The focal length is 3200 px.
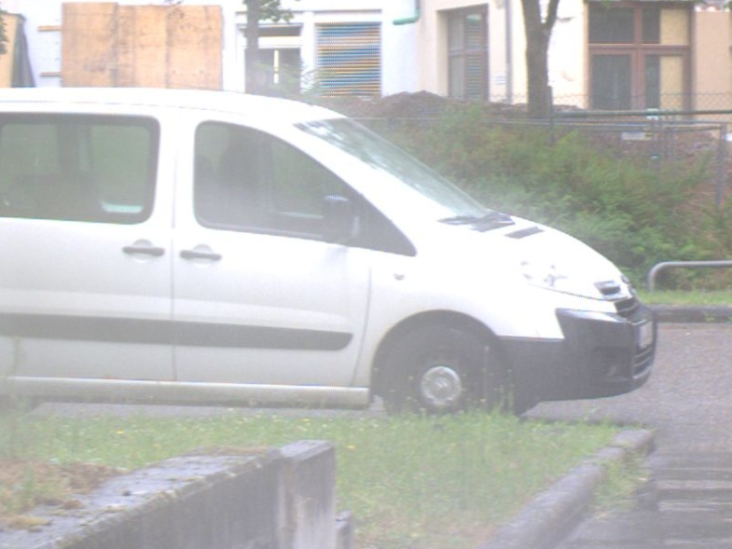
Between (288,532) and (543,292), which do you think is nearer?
(288,532)

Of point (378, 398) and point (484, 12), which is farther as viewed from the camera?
point (484, 12)

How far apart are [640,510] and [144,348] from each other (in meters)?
3.99

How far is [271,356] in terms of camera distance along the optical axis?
1700 cm

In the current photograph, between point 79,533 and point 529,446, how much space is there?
8549mm

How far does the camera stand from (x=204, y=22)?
2662 inches

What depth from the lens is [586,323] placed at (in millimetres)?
16715

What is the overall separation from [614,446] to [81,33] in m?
53.9

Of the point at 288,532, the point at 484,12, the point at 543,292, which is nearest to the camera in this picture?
the point at 288,532

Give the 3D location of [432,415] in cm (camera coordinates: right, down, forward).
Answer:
(34, 71, 1630)

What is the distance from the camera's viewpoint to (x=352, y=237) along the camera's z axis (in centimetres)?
1685

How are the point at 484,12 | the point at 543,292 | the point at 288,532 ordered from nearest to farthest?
1. the point at 288,532
2. the point at 543,292
3. the point at 484,12

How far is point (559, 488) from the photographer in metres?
13.6

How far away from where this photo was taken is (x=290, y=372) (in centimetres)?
1698

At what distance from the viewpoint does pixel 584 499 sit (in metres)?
13.6

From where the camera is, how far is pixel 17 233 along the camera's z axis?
681 inches

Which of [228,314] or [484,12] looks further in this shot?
[484,12]

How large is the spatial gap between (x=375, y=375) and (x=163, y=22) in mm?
51421

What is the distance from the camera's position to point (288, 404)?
1703cm

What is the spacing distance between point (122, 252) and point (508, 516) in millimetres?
5035

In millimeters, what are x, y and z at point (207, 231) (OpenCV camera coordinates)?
(-846, -226, 17078)

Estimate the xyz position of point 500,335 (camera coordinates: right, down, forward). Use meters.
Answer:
(0.71, 0.32, 16.83)

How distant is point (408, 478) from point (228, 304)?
374 centimetres
